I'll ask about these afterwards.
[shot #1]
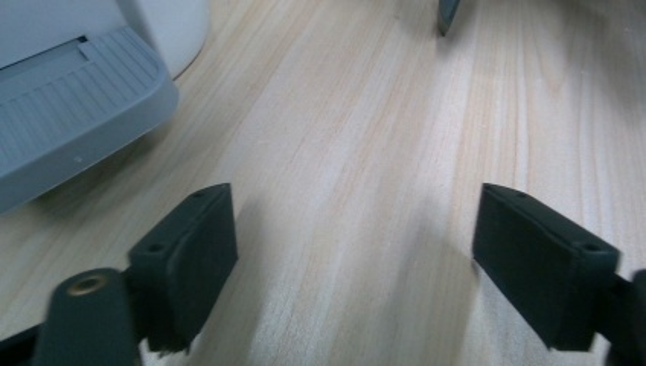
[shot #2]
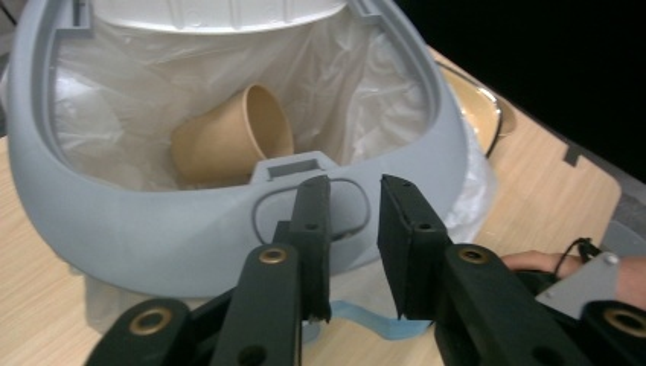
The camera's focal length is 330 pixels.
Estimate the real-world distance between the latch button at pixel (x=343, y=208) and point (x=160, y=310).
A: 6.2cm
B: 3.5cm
A: 6.2cm
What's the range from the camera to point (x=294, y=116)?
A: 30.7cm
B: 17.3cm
A: 30.7cm
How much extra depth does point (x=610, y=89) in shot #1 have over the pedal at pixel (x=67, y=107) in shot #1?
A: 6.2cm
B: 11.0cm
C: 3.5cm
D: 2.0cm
A: 6.2cm
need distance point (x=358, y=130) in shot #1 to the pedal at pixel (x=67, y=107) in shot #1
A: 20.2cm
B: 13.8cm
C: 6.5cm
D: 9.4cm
D: 9.4cm
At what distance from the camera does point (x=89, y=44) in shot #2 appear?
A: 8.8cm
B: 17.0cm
B: 17.0cm
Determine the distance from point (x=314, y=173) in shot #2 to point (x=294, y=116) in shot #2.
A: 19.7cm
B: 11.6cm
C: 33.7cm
A: 19.7cm
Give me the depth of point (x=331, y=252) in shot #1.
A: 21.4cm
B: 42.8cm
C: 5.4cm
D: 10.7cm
D: 10.7cm
